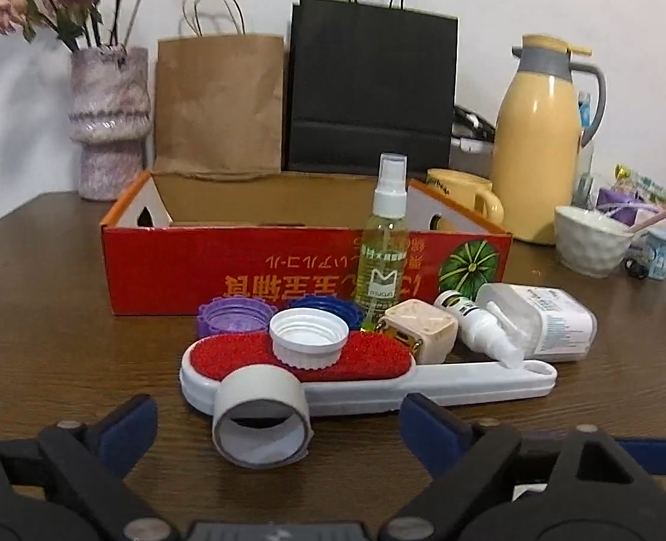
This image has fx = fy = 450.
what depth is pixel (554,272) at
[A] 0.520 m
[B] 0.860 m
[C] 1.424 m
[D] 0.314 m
A
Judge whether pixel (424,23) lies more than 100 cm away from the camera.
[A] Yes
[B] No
B
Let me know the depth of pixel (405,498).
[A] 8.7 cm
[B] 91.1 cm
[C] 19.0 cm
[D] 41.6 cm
C
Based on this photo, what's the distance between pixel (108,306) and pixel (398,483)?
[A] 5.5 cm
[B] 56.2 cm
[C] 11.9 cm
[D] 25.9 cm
D
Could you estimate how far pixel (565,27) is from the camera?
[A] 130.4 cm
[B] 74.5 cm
B
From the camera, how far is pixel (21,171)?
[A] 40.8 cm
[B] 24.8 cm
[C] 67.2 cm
C
